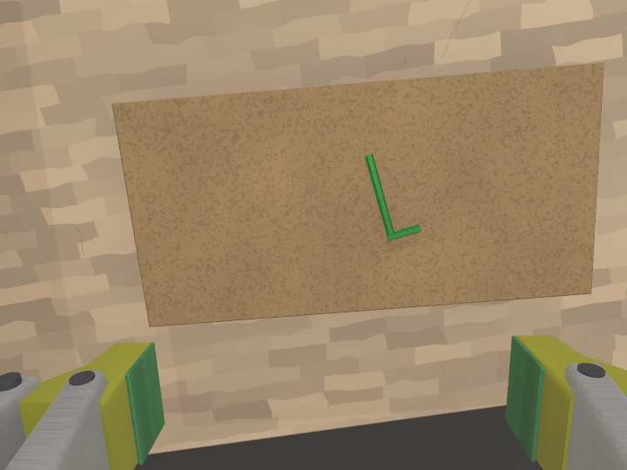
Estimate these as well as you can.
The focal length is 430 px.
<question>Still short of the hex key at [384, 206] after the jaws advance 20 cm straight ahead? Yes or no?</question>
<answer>no</answer>
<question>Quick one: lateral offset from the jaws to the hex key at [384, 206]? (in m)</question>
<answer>right: 0.027 m</answer>
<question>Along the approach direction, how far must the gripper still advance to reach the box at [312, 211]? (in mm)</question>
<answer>114 mm</answer>
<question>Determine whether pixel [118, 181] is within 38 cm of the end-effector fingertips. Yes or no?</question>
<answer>yes</answer>
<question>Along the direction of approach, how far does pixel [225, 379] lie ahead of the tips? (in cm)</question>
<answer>14.7 cm</answer>
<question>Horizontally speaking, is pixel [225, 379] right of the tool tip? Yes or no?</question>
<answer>no</answer>
